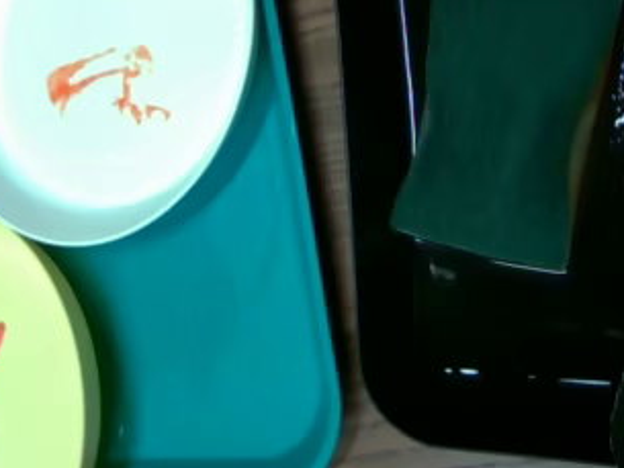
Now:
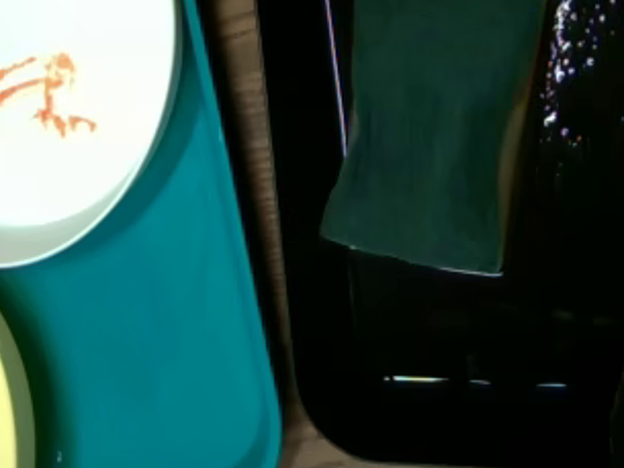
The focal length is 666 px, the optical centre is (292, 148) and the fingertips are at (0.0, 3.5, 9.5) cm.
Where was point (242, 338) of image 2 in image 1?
[305, 324]
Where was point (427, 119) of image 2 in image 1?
[499, 115]
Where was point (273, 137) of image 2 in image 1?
[347, 130]
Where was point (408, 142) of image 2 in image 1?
[479, 137]
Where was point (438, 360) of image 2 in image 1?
[500, 355]
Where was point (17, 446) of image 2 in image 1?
[84, 420]
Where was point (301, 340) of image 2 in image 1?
[366, 328]
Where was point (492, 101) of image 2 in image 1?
[563, 101]
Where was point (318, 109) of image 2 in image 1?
[390, 104]
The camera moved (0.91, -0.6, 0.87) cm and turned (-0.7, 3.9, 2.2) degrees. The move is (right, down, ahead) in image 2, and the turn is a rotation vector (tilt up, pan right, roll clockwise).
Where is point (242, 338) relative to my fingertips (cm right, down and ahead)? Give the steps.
In image 1: (305, 324)
Lens distortion: small
Without the rotation = (305, 324) rotated by (0.7, -3.9, -2.2) degrees = (266, 316)
Shift in x = 266 - 242 = 24 px
Pixels from centre = 266 - 292 = -26 px
Depth = (focal length * move right - pixels from centre * move ahead) / shift = (666 * 0.91 - (-26) * 0.87) / 24 = (606.06 - (-22.62)) / 24 = 628.68 / 24 = 26.2 cm
Right of the camera = (x - centre x) * depth / focal length = (242 - 292) * 26.2 / 666 = -2.0 cm
Down from the camera = (y - centre y) * depth / focal length = (338 - 148) * 26.2 / 666 = 7.5 cm
Offset = (right, down, depth) - fingertips = (-2.0, 7.5, 26.2) - (0.0, 3.5, 9.5) = (-2.0, 4.0, 16.7) cm
Between the fingers? no
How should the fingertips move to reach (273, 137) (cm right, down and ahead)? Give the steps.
In image 1: (347, 130)
Lens distortion: small
Without the rotation = (347, 130) rotated by (0.7, -3.9, -2.2) degrees = (301, 121)
Shift in x = 301 - 273 = 28 px
Pixels from centre = 301 - 292 = 9 px
Depth = (focal length * move right - pixels from centre * move ahead) / shift = (666 * 0.91 - 9 * 0.87) / 28 = (606.06 - 7.83) / 28 = 598.23 / 28 = 21.4 cm
Right of the camera = (x - centre x) * depth / focal length = (273 - 292) * 21.4 / 666 = -0.6 cm
Down from the camera = (y - centre y) * depth / focal length = (137 - 148) * 21.4 / 666 = -0.4 cm
Offset = (right, down, depth) - fingertips = (-0.6, -0.4, 21.4) - (0.0, 3.5, 9.5) = (-0.6, -3.9, 11.9) cm
Between the fingers? no
